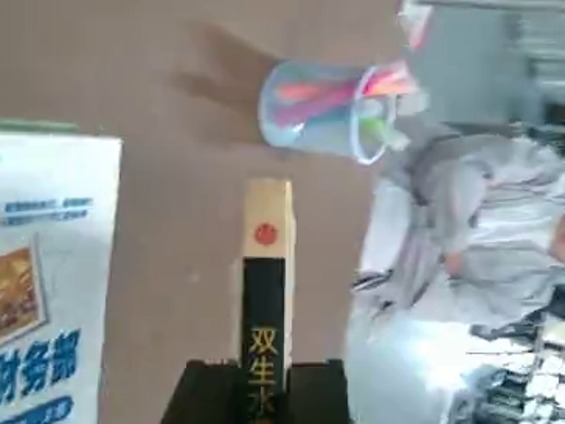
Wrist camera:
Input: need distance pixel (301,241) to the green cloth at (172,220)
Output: I can't spot any green cloth.
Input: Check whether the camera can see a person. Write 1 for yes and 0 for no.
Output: 1
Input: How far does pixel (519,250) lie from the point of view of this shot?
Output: 54.8 inches from the camera.
